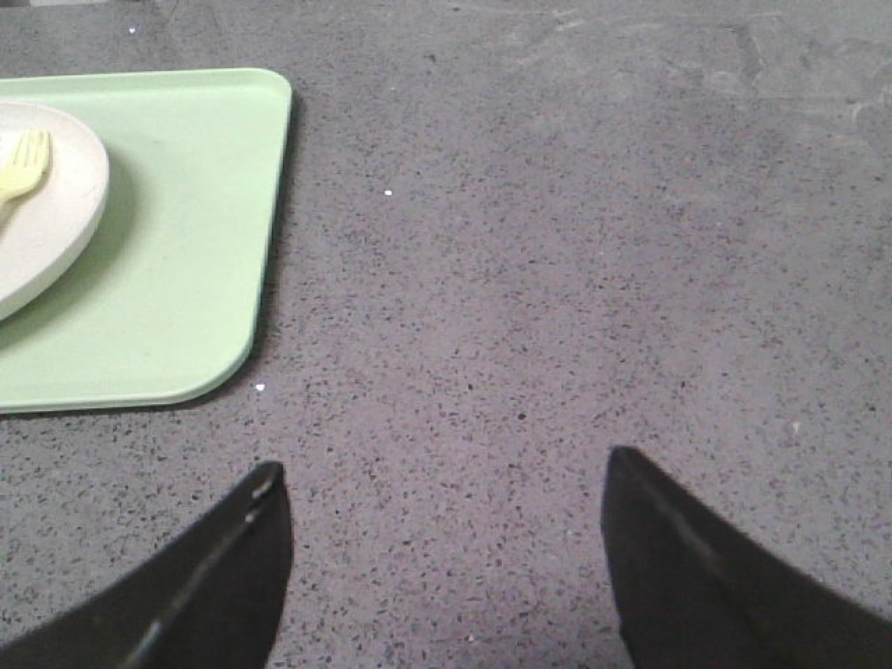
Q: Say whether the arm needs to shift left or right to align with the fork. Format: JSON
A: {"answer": "left"}
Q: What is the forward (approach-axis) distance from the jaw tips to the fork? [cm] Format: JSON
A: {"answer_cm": 31.0}
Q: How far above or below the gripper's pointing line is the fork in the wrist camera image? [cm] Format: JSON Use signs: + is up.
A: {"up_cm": 1.0}
